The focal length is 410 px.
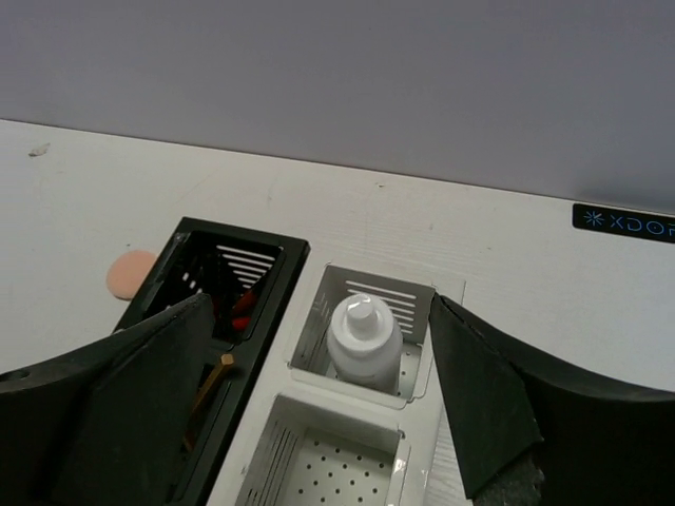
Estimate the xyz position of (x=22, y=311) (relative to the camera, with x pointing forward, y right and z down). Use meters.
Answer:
(0.451, -0.348, 0.058)

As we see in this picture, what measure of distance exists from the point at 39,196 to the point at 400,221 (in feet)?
1.573

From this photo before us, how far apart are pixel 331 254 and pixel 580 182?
29.9cm

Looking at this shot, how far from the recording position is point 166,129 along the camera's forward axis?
556mm

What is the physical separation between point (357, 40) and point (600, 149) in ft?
0.815

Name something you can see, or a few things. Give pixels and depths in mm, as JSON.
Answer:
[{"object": "white tube", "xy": [364, 337], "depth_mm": 215}, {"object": "tan stick", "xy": [216, 371], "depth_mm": 243}, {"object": "peach puff", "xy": [132, 272], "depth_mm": 453}, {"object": "black organizer", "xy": [265, 328], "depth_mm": 263}, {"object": "white organizer", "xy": [328, 464], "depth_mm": 311}, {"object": "dark sticker", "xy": [622, 221], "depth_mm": 422}]

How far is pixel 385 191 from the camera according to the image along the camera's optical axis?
1.578ft

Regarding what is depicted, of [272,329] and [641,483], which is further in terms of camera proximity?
[272,329]

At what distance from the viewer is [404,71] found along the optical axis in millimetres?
379

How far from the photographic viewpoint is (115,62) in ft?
1.579

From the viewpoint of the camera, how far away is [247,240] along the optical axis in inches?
11.97

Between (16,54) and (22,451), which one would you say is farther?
(16,54)

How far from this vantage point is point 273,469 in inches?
10.46

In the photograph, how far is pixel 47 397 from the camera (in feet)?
0.215

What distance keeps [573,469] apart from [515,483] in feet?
0.070

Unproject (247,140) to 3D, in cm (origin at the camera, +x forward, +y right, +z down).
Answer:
(52.6, -11.6, -15.1)

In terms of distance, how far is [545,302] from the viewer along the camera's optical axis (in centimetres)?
38.6

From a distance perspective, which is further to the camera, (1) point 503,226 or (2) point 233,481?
(1) point 503,226
